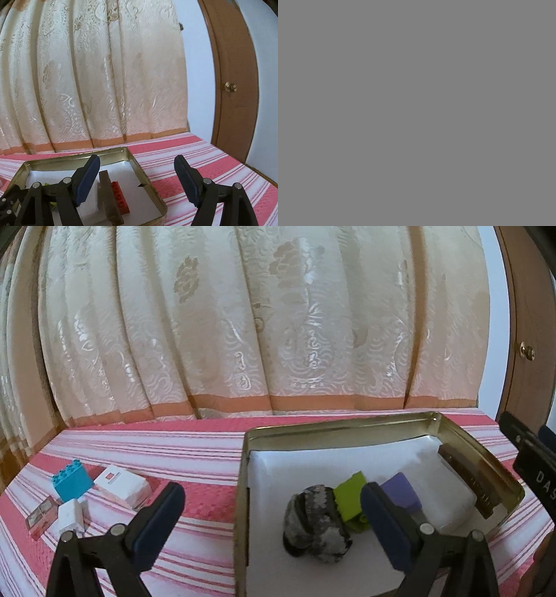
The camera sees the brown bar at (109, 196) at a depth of 4.9 inches.
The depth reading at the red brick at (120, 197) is 5.7 inches.
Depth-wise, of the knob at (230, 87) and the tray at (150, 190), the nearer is the tray.
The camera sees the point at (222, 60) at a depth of 20.5 inches.
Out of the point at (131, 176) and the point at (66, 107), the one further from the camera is the point at (66, 107).
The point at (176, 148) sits 13.6 inches from the camera.
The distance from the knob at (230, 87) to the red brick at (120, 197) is 29.9 inches.
